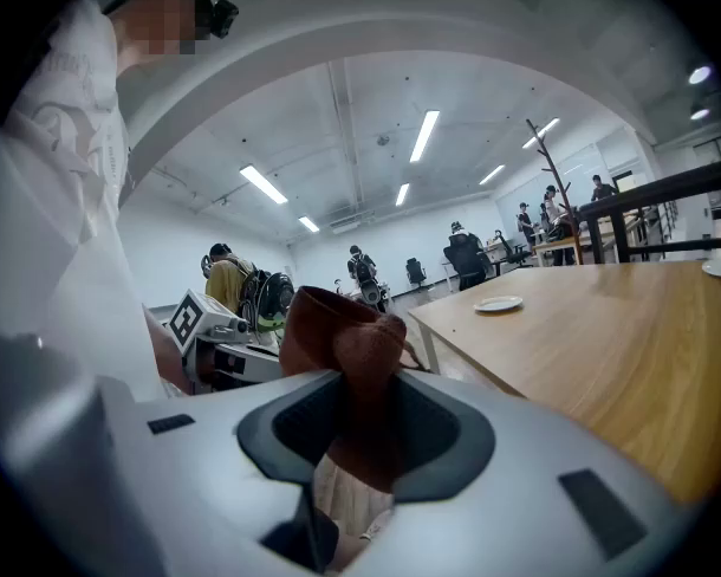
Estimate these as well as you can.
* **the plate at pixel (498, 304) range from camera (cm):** 54.0
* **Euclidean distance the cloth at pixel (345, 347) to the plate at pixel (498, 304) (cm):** 66.6
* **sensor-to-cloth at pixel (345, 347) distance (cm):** 10.2
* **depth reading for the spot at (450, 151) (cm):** 360.4
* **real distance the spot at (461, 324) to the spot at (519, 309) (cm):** 19.3
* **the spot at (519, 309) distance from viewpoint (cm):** 43.9
